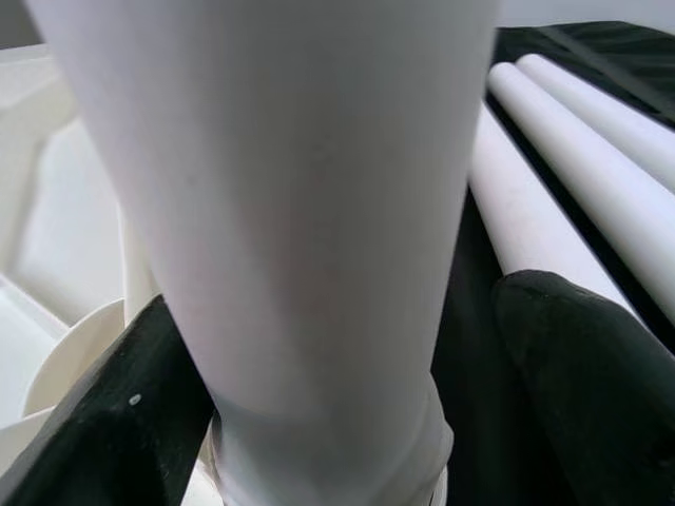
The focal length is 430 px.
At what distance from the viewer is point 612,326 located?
0.223 feet

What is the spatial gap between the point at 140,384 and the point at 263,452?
22 mm

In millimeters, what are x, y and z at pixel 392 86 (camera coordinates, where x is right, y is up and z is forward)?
(5, 15, 38)

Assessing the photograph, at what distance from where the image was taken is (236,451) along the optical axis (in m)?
0.072

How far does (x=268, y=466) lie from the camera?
6.9 centimetres

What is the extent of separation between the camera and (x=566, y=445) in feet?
0.226

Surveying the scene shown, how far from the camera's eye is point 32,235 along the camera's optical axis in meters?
0.209

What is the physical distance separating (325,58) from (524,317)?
0.068 meters

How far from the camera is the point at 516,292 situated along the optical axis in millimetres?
89

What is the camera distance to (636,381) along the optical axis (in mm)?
61

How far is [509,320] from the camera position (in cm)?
8.8

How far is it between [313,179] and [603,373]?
5.6cm

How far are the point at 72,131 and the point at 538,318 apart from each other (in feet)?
1.084

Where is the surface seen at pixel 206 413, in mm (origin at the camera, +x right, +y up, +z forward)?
(-22, -28, 71)

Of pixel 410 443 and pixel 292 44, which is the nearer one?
pixel 292 44

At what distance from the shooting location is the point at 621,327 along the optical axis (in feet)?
0.222

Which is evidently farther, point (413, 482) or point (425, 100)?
point (413, 482)

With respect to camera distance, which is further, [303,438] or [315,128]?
[303,438]

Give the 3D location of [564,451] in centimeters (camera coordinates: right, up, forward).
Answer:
(3.7, -3.3, 6.9)

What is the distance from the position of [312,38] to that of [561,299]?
0.212ft

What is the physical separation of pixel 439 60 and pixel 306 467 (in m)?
0.060
